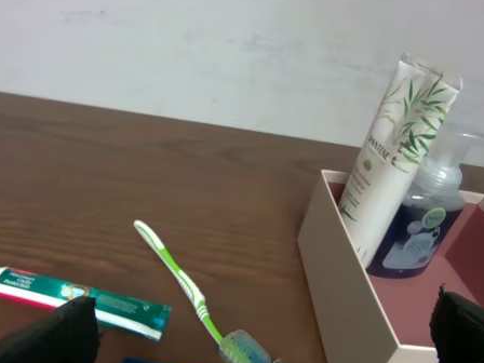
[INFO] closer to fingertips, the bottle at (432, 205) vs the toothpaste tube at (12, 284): the toothpaste tube
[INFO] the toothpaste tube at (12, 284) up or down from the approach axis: down
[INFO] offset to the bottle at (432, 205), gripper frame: right 159 mm, down 82 mm and forward 209 mm
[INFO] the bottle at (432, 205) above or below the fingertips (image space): above
